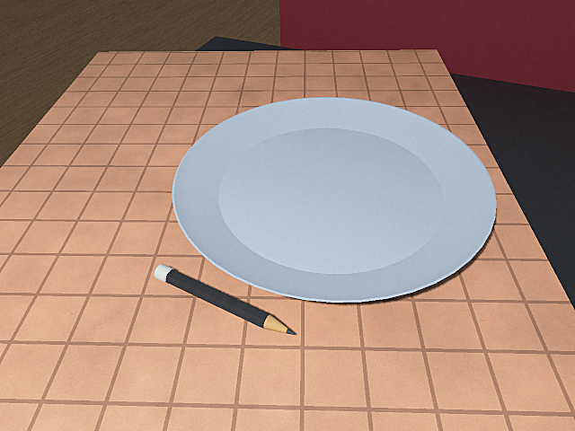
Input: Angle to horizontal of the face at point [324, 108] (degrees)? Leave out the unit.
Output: 25
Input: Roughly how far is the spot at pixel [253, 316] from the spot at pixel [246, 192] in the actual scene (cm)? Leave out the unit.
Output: 12.3
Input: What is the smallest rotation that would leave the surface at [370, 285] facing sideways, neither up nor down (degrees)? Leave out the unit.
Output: 66
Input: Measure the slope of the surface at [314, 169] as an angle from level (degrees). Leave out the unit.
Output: 0
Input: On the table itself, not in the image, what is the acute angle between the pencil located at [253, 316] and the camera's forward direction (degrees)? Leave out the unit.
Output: 60
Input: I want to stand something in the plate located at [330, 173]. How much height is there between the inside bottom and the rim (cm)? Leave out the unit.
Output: 1.5
